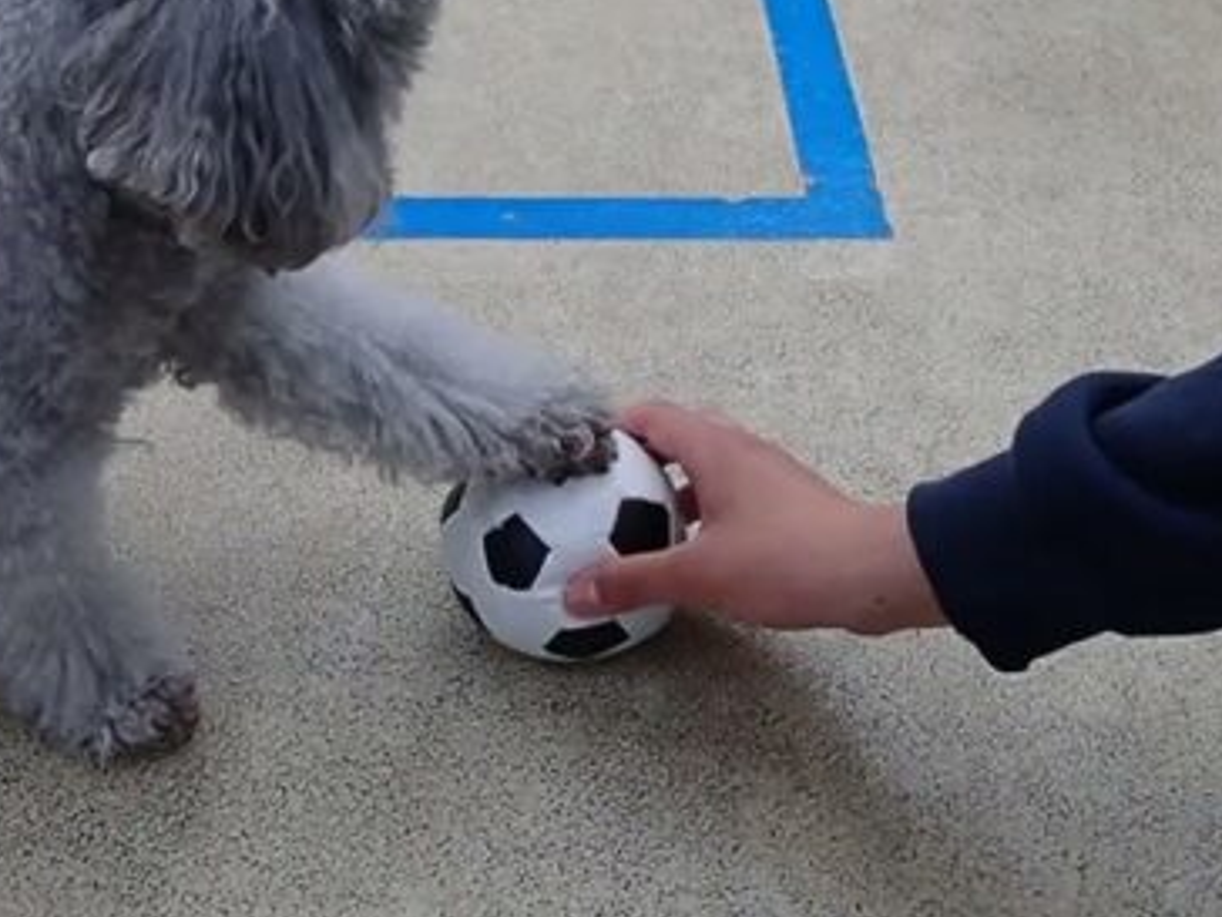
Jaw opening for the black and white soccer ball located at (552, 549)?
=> 9.7cm
